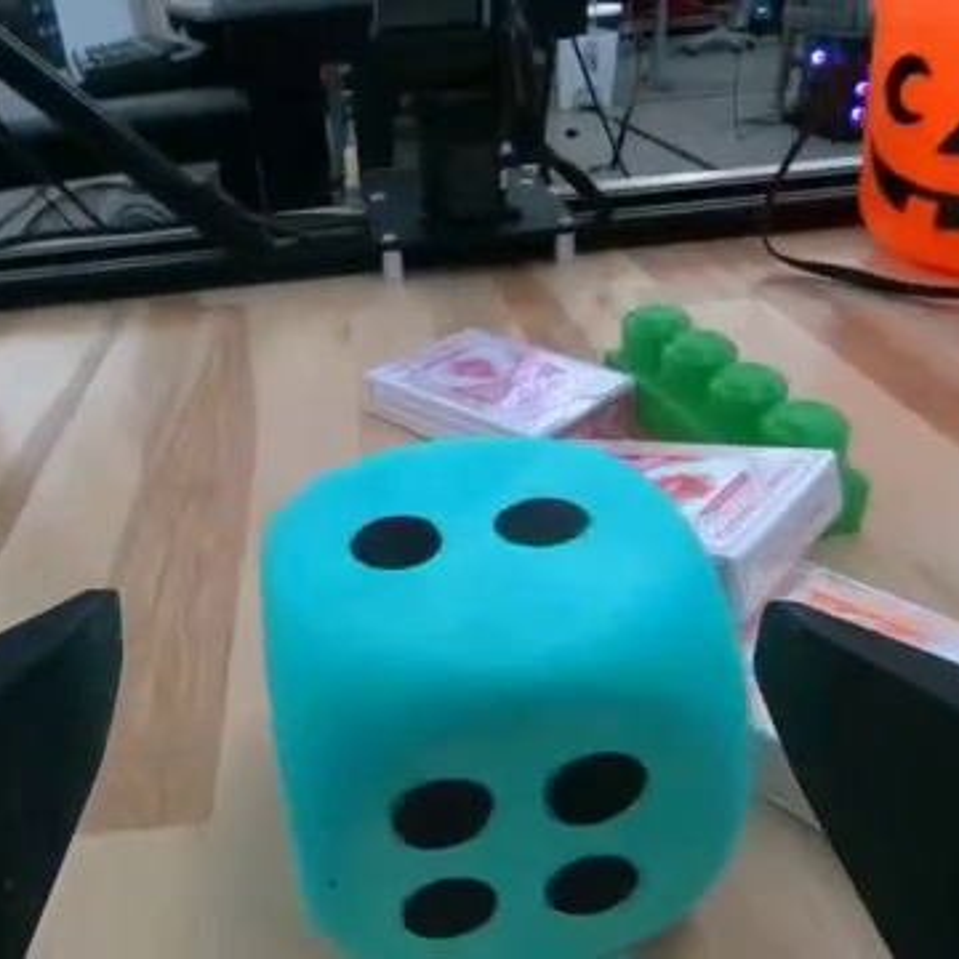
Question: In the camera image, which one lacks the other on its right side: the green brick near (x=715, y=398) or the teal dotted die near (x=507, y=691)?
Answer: The green brick

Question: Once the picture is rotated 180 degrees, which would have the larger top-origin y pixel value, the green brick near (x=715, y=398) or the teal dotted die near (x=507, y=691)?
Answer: The green brick

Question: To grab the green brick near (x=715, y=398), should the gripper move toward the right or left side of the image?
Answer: Right

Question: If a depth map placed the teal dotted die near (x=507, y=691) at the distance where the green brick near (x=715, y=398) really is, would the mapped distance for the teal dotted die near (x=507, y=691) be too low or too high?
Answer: Too high

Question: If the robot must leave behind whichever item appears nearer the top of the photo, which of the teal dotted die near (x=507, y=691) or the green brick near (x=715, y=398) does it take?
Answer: The teal dotted die

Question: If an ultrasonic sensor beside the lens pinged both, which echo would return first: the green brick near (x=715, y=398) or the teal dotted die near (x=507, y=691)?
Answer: The teal dotted die

